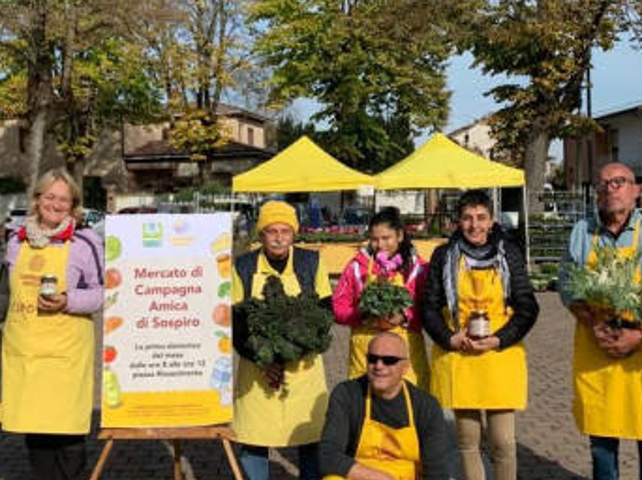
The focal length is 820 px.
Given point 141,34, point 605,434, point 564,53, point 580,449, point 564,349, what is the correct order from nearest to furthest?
1. point 605,434
2. point 580,449
3. point 564,349
4. point 564,53
5. point 141,34

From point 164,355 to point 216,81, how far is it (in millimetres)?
33601

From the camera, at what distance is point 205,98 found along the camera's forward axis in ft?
124

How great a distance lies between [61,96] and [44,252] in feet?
83.5

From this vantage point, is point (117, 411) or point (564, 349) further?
point (564, 349)

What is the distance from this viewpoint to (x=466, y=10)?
71.7 ft

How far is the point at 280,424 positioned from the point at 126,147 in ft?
168

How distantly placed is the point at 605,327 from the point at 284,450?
2933 mm

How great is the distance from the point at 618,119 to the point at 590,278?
54.0m

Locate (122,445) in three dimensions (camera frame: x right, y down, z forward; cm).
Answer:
(-156, 162, 642)

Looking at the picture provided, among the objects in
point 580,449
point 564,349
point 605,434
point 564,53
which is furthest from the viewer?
point 564,53

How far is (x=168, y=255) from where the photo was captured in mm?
4523

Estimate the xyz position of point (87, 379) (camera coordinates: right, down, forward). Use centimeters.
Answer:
(-129, 77, 449)

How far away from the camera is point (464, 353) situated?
4.22 metres

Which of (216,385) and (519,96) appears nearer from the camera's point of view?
(216,385)

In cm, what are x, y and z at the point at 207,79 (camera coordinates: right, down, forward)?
(-511, -721, 3673)

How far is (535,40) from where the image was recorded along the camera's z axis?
21.4m

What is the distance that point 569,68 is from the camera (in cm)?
2153

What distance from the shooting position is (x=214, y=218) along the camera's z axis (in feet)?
14.9

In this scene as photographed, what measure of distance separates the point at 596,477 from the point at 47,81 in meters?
25.2

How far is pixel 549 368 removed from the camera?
929 centimetres

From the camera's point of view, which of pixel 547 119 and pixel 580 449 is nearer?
pixel 580 449

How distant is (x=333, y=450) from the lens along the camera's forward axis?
3.82 m
